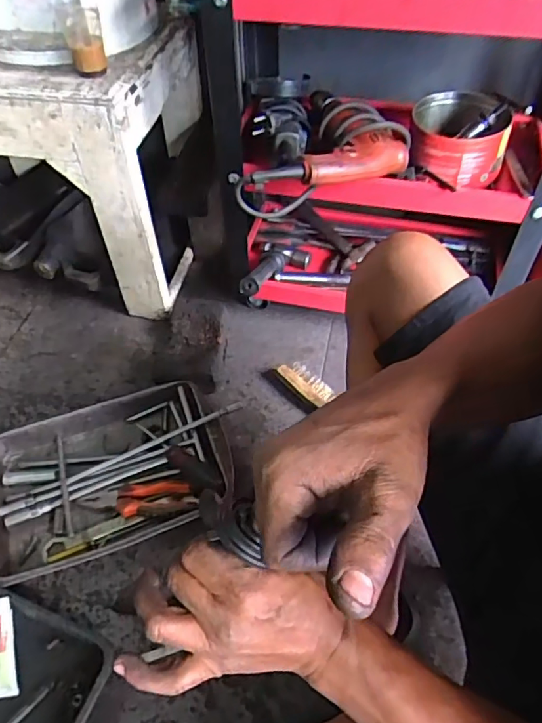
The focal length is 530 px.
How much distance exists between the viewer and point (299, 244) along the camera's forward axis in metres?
1.052

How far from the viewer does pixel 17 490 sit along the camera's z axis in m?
0.800

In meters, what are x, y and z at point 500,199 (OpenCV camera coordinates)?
(0.320, -0.226, 0.734)

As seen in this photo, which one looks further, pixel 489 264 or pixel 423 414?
pixel 489 264

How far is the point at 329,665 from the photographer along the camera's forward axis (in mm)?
343

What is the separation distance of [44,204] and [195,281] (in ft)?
1.426

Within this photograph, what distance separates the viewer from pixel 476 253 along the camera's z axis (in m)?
1.033

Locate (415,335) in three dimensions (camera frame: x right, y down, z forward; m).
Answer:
(0.148, -0.027, 0.541)

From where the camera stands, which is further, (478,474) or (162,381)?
(162,381)

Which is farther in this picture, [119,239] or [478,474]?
[119,239]

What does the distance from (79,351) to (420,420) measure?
32.63 inches

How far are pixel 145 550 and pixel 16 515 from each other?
0.193 meters

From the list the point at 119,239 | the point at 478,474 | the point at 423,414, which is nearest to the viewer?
the point at 423,414

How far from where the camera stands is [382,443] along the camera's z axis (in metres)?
0.262

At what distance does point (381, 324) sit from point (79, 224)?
0.767m

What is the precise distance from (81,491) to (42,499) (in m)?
0.055

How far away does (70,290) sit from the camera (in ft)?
3.560

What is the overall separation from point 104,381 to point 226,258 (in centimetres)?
37.7

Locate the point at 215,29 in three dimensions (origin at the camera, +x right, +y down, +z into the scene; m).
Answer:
(-0.068, -0.404, 0.641)

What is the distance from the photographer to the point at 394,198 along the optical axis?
2.479 feet

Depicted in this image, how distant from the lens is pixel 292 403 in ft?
2.983

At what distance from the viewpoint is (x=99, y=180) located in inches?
31.38

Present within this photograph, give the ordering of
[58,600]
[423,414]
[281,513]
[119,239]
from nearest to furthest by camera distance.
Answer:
[281,513] < [423,414] < [58,600] < [119,239]
